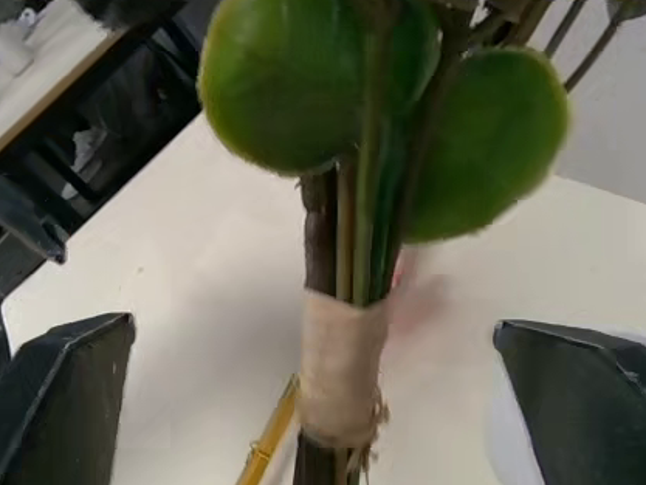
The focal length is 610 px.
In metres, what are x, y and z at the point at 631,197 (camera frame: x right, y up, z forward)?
(0.167, 0.024, 0.349)

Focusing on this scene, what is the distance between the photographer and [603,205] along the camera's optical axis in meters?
0.35

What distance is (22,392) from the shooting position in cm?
6.5

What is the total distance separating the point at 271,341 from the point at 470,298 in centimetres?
13.3

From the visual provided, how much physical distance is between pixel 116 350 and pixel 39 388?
0.095ft

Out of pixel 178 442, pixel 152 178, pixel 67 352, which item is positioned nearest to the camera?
pixel 67 352

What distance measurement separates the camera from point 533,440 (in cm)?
9.6

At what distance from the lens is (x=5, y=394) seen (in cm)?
6.5

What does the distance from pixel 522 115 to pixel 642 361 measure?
3.9 centimetres

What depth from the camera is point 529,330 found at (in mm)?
99

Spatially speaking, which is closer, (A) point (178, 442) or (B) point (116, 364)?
(B) point (116, 364)

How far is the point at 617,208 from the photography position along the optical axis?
1.146ft

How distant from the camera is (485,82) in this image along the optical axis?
0.307 ft

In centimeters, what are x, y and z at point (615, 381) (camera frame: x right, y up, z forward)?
(3.6, -1.7, 7.7)

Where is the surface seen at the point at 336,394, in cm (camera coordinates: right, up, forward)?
(0.2, -2.7, 10.8)

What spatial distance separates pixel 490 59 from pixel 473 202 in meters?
0.02

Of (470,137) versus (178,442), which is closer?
(470,137)

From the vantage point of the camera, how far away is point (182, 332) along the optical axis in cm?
46.1

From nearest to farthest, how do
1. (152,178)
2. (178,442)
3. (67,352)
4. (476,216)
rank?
1. (67,352)
2. (476,216)
3. (178,442)
4. (152,178)

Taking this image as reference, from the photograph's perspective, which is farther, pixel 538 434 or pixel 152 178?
pixel 152 178

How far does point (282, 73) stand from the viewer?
3.37 inches

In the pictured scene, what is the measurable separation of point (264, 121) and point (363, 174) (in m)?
0.02

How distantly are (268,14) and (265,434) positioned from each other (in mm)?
292
